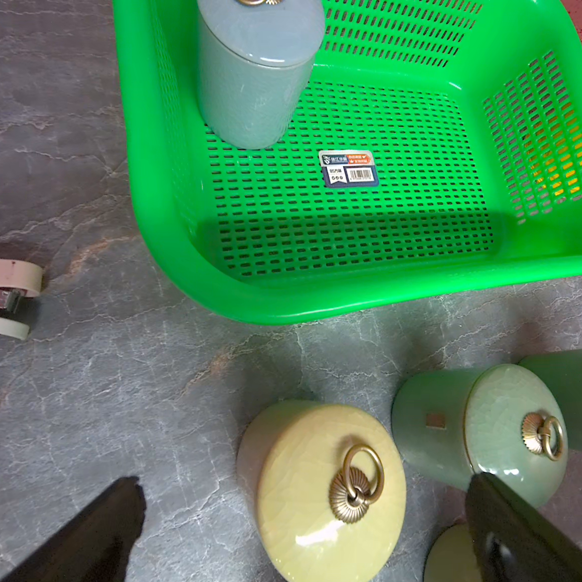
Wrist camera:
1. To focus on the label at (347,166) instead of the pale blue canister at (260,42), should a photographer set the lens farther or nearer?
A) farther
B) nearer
A
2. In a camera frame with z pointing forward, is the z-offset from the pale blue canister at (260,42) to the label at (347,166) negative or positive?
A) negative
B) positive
B
